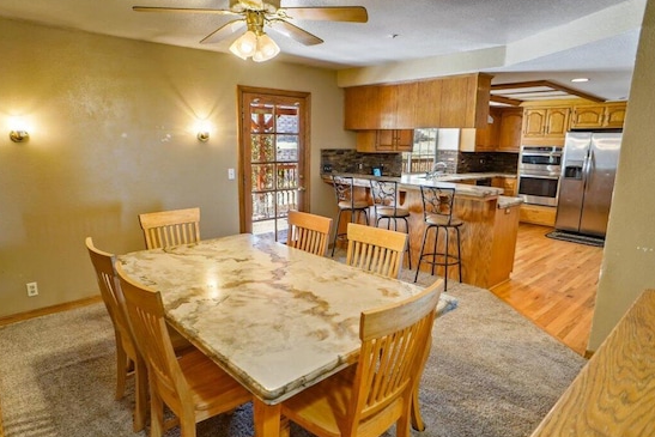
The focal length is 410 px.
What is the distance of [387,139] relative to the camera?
218 inches

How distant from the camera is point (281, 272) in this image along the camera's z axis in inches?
87.3

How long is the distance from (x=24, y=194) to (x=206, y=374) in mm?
2567

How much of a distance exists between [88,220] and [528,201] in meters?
6.65

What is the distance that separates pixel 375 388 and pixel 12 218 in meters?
3.29

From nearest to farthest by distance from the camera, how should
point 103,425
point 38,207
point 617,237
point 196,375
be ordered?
1. point 196,375
2. point 103,425
3. point 617,237
4. point 38,207

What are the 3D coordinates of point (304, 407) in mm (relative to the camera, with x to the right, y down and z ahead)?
(-88, 736, 1558)

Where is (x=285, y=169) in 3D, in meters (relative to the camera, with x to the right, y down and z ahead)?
(-0.51, -0.60, 4.97)

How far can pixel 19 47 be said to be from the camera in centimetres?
312

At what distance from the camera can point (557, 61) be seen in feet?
11.4

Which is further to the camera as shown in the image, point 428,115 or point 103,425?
point 428,115

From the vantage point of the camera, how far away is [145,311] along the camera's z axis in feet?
4.70

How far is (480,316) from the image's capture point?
11.3 ft

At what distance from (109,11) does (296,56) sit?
1928mm

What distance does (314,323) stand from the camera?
5.24 feet

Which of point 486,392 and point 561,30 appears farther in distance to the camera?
point 561,30

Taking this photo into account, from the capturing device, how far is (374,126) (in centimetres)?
528

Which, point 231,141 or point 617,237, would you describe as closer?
point 617,237

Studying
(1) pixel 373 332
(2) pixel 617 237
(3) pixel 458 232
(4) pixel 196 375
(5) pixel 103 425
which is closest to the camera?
(1) pixel 373 332

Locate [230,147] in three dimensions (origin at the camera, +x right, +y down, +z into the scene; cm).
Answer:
(-104, -76, 438)

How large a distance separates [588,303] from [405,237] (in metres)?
2.70

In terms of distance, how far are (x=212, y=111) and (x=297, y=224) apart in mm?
1985

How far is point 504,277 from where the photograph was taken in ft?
14.4
